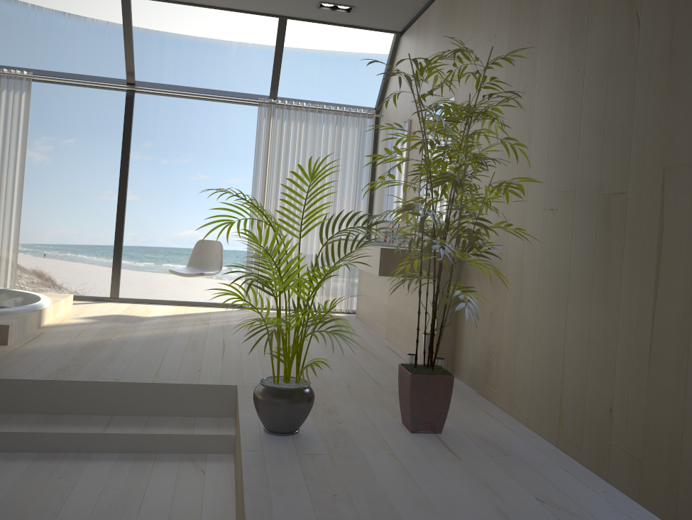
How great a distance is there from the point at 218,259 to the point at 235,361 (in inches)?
82.7

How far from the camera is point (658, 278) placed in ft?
7.14

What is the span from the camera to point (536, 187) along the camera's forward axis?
307cm

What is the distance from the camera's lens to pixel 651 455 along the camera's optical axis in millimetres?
2178

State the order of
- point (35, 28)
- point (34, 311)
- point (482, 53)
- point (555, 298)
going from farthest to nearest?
point (35, 28) → point (34, 311) → point (482, 53) → point (555, 298)

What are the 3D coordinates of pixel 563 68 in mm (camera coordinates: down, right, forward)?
(-885, 1009, 2863)

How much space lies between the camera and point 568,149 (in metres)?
2.79

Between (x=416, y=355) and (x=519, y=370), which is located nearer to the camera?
(x=416, y=355)

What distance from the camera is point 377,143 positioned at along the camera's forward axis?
21.2ft

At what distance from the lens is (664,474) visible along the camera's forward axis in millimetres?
2110

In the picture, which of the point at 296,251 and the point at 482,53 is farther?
the point at 296,251

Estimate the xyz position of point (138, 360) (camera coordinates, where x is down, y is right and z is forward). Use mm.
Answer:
(595, -1233, 3779)

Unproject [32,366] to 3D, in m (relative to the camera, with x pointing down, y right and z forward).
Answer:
(0.58, -1.70, 3.44)

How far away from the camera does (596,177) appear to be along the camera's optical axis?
2.57 m

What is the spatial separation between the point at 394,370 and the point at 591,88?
2136 millimetres

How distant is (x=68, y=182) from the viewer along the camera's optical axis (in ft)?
49.5

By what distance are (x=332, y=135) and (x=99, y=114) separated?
36.1ft

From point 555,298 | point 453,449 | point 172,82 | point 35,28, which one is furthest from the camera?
point 172,82

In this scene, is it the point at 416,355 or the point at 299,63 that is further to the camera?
the point at 299,63

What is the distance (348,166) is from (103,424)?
388 centimetres

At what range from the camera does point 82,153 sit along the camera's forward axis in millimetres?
15170

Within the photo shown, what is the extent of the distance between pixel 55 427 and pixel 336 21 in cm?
414

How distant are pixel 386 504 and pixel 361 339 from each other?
3.01 m
